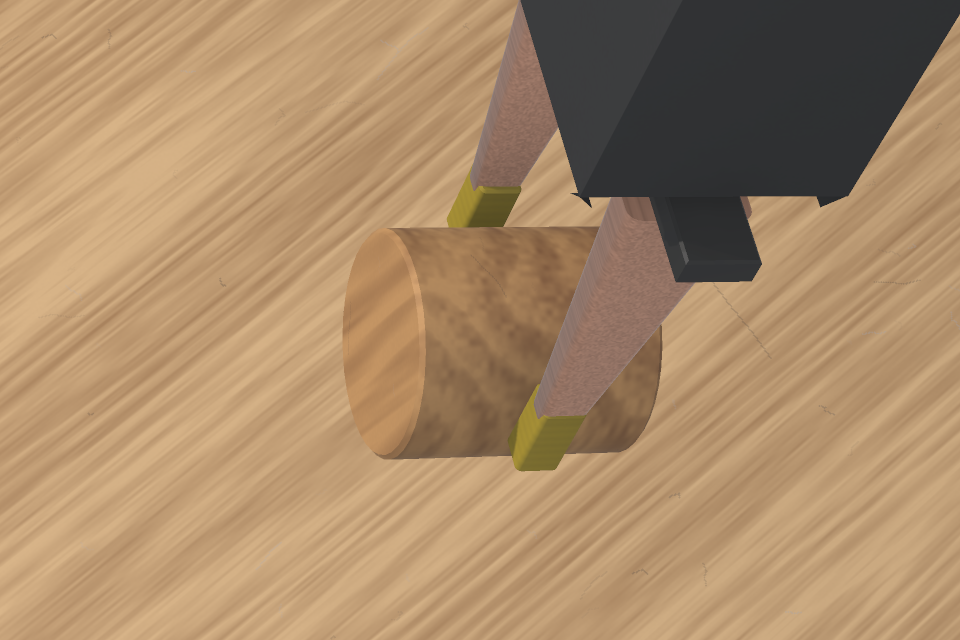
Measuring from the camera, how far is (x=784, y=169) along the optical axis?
613 millimetres

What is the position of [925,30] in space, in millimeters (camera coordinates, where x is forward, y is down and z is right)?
(589, -46, 71)

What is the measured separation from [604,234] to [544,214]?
297 mm

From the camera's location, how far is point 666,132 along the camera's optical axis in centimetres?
59.6

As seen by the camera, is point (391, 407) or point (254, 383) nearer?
point (391, 407)

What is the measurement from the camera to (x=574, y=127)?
0.607 m

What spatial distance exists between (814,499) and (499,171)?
0.714 ft

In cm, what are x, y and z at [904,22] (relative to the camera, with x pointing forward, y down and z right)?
(58.6, -4.7, 6.7)

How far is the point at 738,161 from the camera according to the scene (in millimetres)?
607

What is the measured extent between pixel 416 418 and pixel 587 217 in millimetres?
256

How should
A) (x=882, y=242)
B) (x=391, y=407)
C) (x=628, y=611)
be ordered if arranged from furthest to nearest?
1. (x=882, y=242)
2. (x=628, y=611)
3. (x=391, y=407)

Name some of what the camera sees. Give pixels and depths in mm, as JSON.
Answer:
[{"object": "cylinder", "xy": [472, 340], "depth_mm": 679}]

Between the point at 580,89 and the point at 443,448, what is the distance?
0.108m

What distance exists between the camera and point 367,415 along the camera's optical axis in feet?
2.303

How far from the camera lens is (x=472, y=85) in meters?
0.948

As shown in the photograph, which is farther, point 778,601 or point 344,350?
point 778,601

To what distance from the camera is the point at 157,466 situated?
0.887 m

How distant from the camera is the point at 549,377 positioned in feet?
2.190
